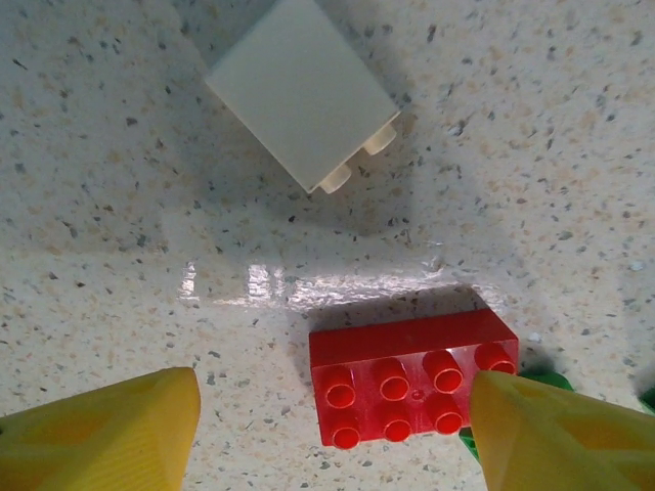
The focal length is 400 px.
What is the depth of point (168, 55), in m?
0.106
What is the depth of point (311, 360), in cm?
12.2
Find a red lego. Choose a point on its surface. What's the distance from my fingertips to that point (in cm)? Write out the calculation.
Where the fingertips would meet: at (332, 391), depth ≈ 9.3 cm
Red lego: at (394, 381), depth ≈ 11.8 cm
Forward = object depth - fingertip depth = 11.8 - 9.3 = 2.5 cm
Right of the fingertips ≈ 1.9 cm
Down from the fingertips ≈ 0.6 cm
Straight-line distance = sqrt(forward^2 + right^2 + down^2) = sqrt(2.5^2 + 1.9^2 + 0.6^2) = 3.2 cm
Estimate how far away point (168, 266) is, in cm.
12.5
